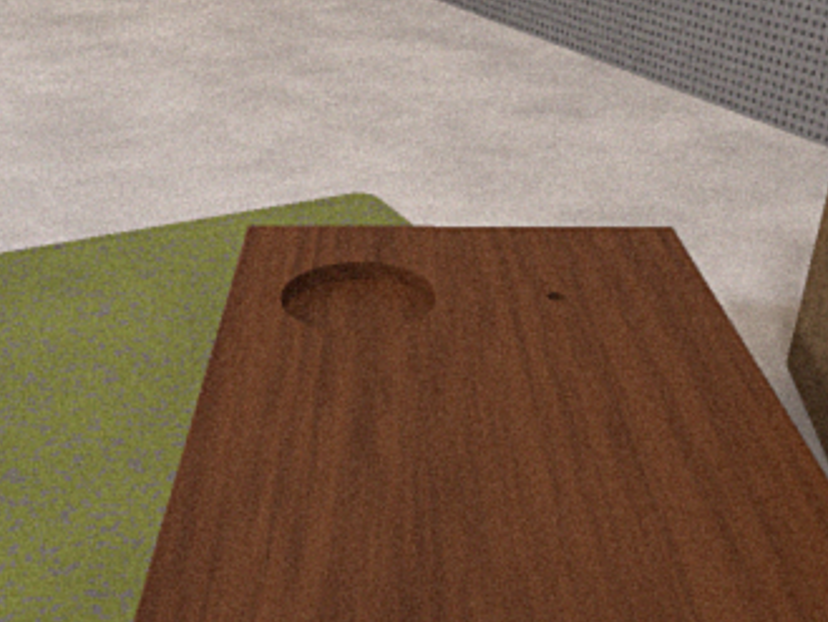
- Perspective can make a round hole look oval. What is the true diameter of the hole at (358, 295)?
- 1.8 inches
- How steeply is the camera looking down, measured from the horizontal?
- 28°
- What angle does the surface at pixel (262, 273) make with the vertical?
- 90°
